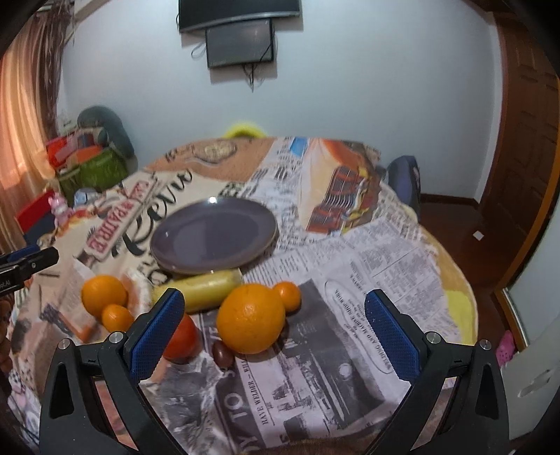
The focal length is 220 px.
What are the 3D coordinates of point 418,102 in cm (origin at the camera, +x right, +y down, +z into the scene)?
(98.4, -87.6, 102.6)

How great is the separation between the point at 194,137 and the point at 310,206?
4.122ft

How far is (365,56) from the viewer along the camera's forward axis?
0.904 metres

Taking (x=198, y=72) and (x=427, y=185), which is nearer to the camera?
(x=198, y=72)

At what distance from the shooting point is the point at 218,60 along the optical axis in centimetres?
92.9

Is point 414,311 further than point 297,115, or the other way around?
point 297,115

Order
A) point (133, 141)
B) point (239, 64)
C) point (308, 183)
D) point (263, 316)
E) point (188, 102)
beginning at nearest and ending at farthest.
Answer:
1. point (263, 316)
2. point (308, 183)
3. point (239, 64)
4. point (188, 102)
5. point (133, 141)

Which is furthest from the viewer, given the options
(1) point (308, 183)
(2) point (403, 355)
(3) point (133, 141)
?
(3) point (133, 141)

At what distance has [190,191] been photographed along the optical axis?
1.470 ft

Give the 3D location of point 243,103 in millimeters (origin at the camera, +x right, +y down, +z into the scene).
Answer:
(-185, -799, 1167)

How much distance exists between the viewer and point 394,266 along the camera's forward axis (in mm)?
253

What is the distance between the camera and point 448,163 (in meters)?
1.256

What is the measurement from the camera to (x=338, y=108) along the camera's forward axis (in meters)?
1.150

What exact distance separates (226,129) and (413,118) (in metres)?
1.281

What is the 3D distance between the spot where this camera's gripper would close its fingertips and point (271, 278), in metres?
0.134

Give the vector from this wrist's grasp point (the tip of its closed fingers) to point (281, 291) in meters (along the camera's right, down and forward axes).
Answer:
(0.008, 0.025, 0.091)

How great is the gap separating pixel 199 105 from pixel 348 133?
0.981 m

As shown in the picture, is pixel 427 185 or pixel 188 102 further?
pixel 427 185

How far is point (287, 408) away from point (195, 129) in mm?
1506

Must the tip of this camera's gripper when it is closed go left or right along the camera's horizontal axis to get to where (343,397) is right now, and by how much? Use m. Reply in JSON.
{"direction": "right", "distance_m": 0.059}

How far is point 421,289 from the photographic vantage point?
0.223 meters

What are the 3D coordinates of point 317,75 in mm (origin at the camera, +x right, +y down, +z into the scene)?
(261, -937, 1030)

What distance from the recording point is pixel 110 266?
27.8 cm

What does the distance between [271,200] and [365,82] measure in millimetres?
1203

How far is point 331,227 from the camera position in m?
0.330

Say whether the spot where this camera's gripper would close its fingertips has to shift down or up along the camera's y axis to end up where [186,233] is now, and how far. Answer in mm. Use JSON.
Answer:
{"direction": "up", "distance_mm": 33}

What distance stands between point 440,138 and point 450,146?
0.138 metres
